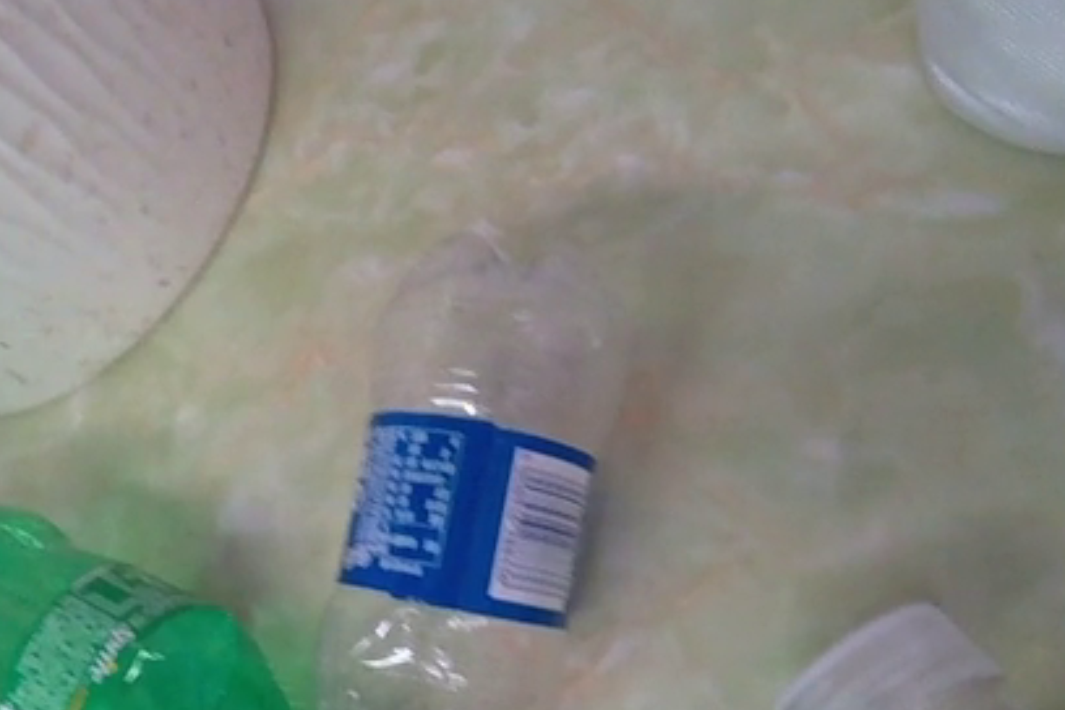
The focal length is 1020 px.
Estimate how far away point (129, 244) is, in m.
0.339
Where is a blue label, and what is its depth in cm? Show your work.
Location: (471, 505)
Opposite edges: (358, 493), (581, 537)
Apparent size = sqrt((581 - 358)^2 + (537 - 493)^2) = 227 px
Real size: about 5.2 cm
Depth = focal length * real size / apparent size = 1020 * 5.2 / 227 = 23.4 cm
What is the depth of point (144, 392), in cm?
36.6
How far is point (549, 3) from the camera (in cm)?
32.8
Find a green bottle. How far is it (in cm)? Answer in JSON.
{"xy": [129, 682], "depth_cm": 25.9}
